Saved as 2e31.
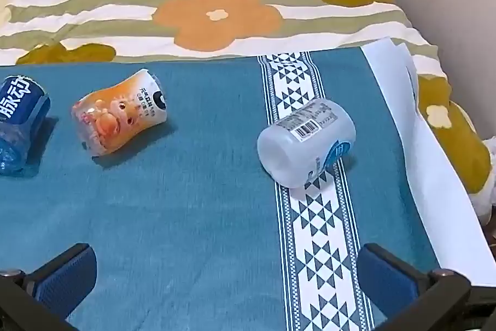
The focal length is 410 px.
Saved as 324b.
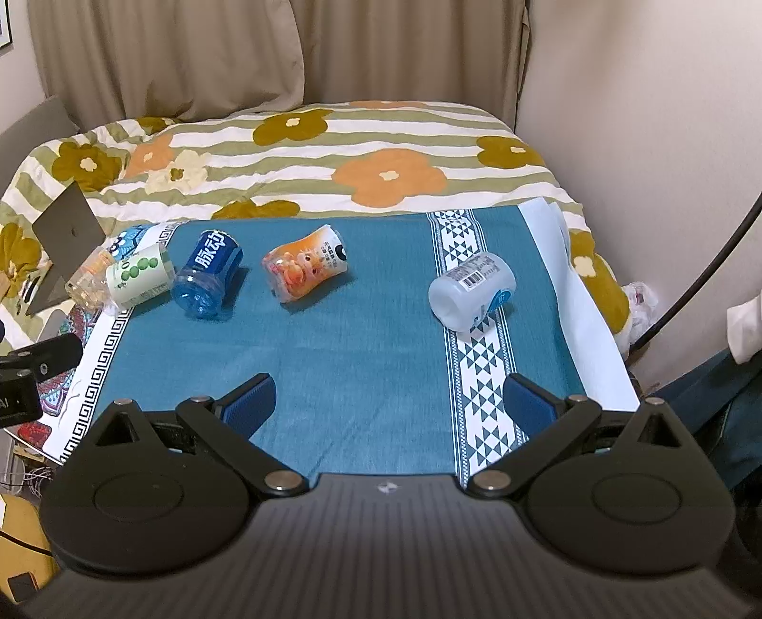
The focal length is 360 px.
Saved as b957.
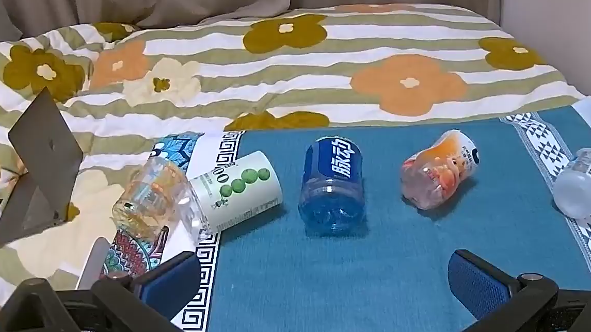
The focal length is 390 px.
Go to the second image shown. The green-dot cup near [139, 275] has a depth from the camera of 35.1 centimetres.
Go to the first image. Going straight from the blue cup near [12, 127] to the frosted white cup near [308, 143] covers 27.2 centimetres.
